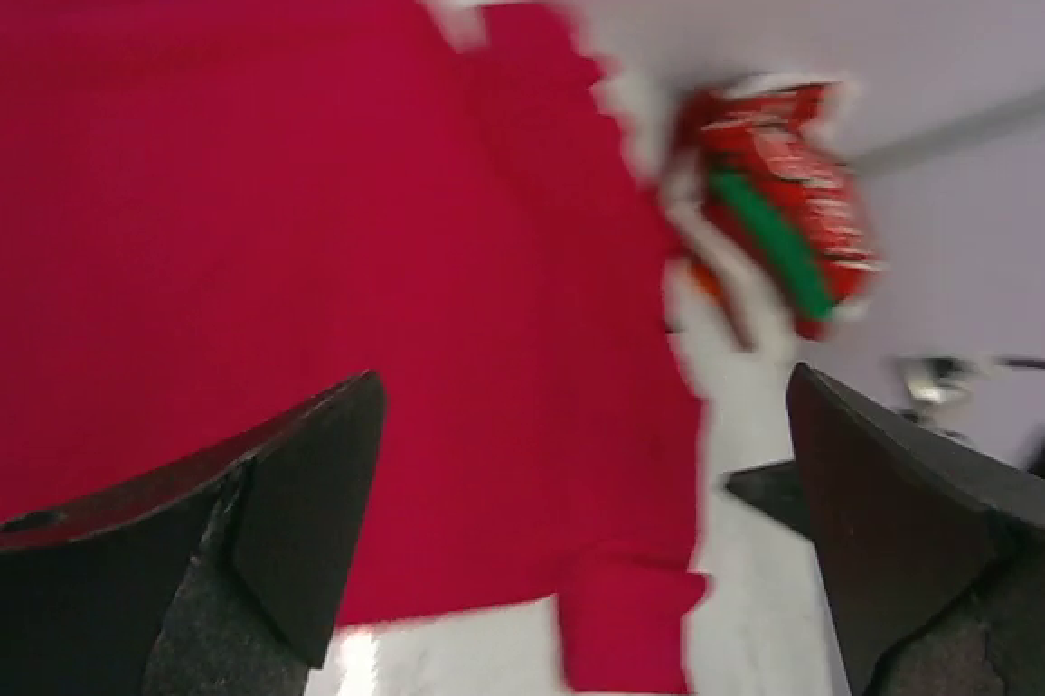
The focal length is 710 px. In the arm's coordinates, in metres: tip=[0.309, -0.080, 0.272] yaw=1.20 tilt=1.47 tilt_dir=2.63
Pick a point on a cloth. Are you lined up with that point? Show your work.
Cloth: at (272, 197)
Spot straight below the gripper: (79, 538)
Gap right in the picture ~ 0.038 m
Gap up in the picture ~ 0.197 m
Picture right, in the arm's axes = (cos(yaw), sin(yaw)) = (cos(1.20), sin(1.20)) = (0.362, 0.932)
Picture up, in the arm's axes = (-sin(yaw), cos(yaw)) = (-0.932, 0.362)
Move = gap right * picture right + gap up * picture up = 0.038 * (0.362, 0.932) + 0.197 * (-0.932, 0.362) = (-0.170, 0.107) m
Goal = tip + move = (0.309, -0.080) + (-0.170, 0.107) = (0.139, 0.027) m
Length of the move = sqrt((-0.170)**2 + 0.107**2) = 0.201 m
Lined up (within 0.02 m)? 0.201 >= 0.02, so no
